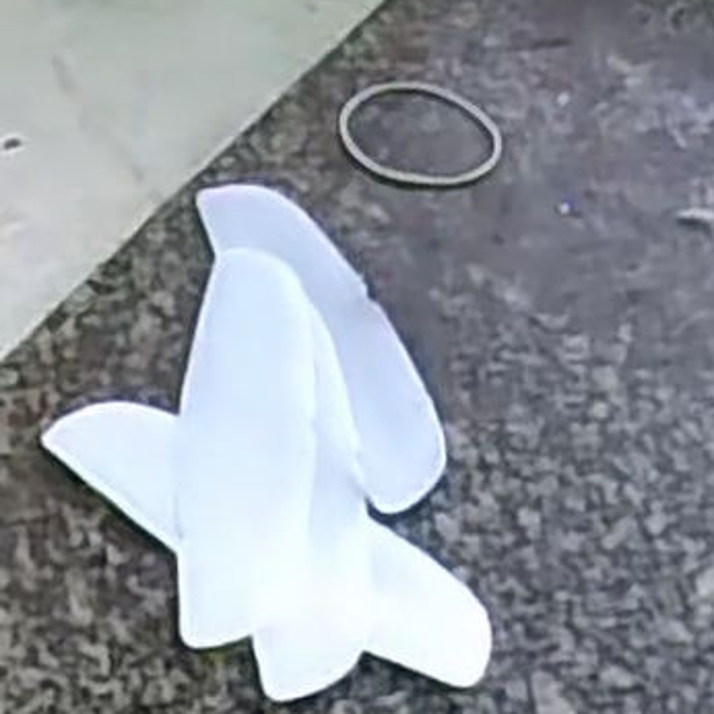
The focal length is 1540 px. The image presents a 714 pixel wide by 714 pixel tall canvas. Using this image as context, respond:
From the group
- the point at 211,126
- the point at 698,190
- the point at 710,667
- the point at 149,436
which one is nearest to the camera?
the point at 710,667

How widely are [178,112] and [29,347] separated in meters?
0.134

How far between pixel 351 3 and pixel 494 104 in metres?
0.099

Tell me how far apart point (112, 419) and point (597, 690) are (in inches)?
6.07

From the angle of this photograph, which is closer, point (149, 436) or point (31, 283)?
point (149, 436)

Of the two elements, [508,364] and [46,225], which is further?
[46,225]

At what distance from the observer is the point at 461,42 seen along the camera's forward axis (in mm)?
542

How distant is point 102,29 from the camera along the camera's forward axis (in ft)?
1.924

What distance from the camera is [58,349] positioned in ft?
1.507

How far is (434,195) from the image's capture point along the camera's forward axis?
49.5 centimetres

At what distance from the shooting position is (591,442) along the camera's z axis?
0.432 metres

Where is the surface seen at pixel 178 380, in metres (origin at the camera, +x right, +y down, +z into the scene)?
(-0.052, 0.007, 0.450)

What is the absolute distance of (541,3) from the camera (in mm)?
557

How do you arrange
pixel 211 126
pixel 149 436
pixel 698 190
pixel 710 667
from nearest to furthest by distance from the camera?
1. pixel 710 667
2. pixel 149 436
3. pixel 698 190
4. pixel 211 126

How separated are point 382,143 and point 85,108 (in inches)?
4.74

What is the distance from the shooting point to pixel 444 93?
524mm

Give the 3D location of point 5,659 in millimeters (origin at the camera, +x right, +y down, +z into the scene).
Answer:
(-89, 77, 395)

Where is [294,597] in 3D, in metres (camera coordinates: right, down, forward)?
(-0.016, 0.062, 0.400)

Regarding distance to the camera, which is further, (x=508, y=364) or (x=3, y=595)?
(x=508, y=364)

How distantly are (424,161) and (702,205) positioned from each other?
0.091m

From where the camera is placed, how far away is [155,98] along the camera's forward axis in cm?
56.3

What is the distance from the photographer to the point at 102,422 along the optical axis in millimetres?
439

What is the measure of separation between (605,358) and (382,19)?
0.566 feet
